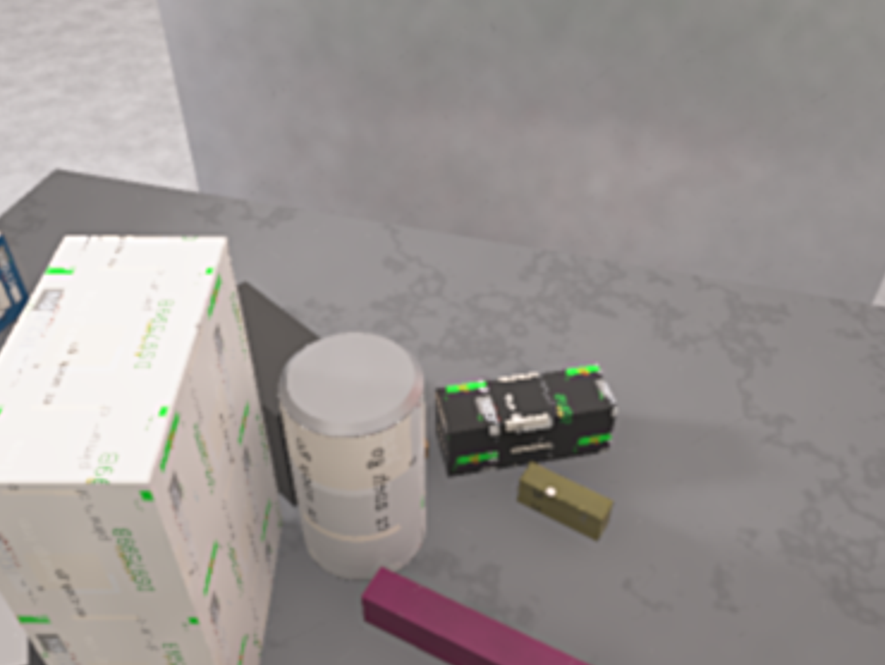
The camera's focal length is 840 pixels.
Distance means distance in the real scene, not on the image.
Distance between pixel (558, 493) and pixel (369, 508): 11.5 cm
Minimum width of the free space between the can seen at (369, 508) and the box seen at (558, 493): 5.4 cm
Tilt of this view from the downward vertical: 48 degrees
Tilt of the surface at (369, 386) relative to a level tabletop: 0 degrees
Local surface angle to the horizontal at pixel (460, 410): 0 degrees
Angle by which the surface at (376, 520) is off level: 90 degrees
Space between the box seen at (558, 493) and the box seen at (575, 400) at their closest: 1.4 cm
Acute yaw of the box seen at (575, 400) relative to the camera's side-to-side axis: 12 degrees
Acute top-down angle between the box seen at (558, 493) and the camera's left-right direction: 32 degrees
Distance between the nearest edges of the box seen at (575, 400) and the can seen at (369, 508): 2.6 cm
